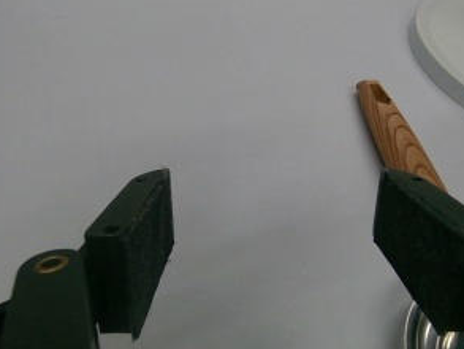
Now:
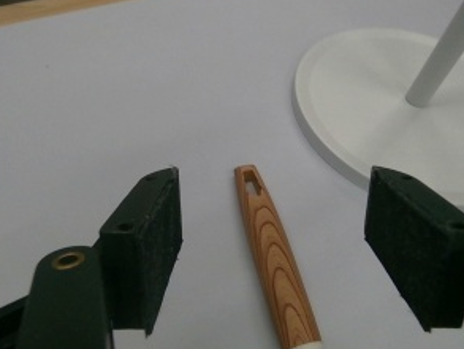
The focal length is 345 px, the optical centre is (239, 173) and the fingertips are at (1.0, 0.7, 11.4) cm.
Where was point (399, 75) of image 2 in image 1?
out of view
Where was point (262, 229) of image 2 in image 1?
[396, 131]
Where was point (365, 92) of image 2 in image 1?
out of view
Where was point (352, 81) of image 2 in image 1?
out of view
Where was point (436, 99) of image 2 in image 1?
out of view
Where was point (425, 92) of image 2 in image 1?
out of view
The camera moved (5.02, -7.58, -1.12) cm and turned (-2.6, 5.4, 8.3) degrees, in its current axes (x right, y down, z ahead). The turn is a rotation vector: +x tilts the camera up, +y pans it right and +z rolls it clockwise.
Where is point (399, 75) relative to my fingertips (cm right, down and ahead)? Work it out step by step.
Same point in image 1: out of view, so can't triangulate
Depth ≈ 32.1 cm
Right of the camera ≈ 15.1 cm
Down from the camera ≈ -9.2 cm
From the fingertips = (right, down, depth) − fingertips = (15.1, -9.2, 32.1) − (1.0, 0.7, 11.4) = (14.1, -9.9, 20.7) cm
Would the fingertips close on that exact spot? no
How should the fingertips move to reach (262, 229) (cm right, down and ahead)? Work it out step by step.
Same point in image 1: (396, 131)
Lens distortion: small
With the camera's turn undone = (396, 131) rotated by (2.6, -5.4, -8.3) degrees = (351, 98)
Disparity in y = 98 − 229 = -131 px
Pixels from centre = 98 − 173 = -75 px
Depth = (focal length × move down − pixels from centre × move ahead) / disparity = (345 × (-7.58) − (-75) × (-1.12)) / (-131) = (-2615.1 − 84) / (-131) = -2699.1 / (-131) = 20.6 cm
Right of the camera = (x − centre x) × depth / focal length = (262 − 239) × 20.6 / 345 = 1.4 cm
Down from the camera = (y − centre y) × depth / focal length = (229 − 173) × 20.6 / 345 = 3.3 cm
From the fingertips = (right, down, depth) − fingertips = (1.4, 3.3, 20.6) − (1.0, 0.7, 11.4) = (0.4, 2.6, 9.2) cm
Would the fingertips close on that exact spot? no
